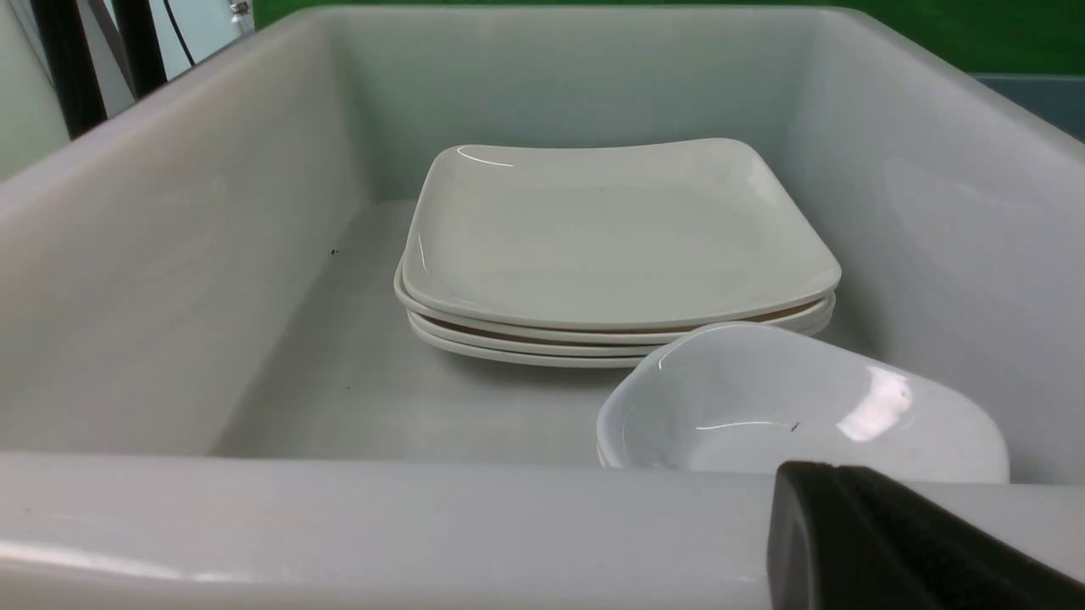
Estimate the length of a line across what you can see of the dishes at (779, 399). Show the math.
Physical size ≈ 13.0 cm
Opposite edges: (612, 393), (981, 408)
Size in the image = √((981 - 612)² + (408 - 393)²) = 369 px
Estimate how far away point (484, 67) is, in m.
0.558
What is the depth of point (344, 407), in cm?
38.2
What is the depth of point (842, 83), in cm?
48.9
